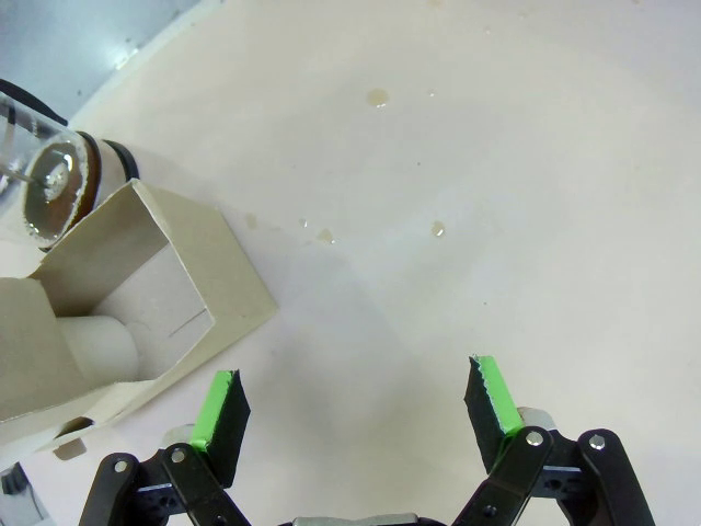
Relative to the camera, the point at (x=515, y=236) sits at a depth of 234mm.
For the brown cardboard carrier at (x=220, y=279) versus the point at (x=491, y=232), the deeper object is the point at (x=491, y=232).
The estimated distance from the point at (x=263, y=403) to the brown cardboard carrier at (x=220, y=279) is 100mm.
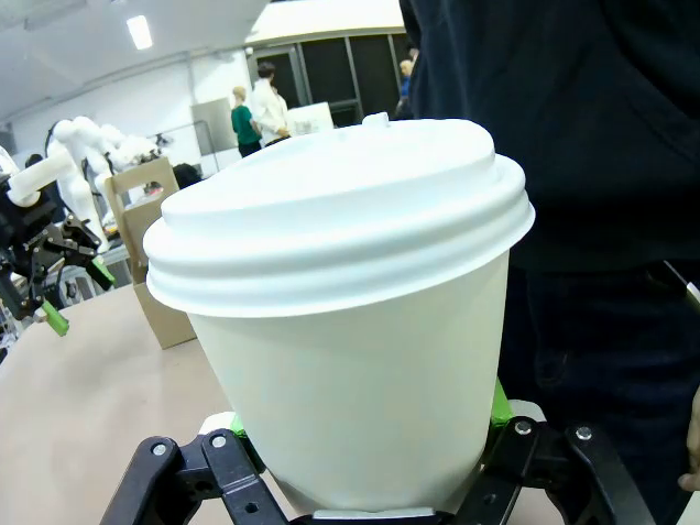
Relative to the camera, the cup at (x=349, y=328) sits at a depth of 65mm.
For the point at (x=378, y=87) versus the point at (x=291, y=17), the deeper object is the point at (x=378, y=87).
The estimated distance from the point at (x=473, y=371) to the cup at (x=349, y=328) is 34mm.
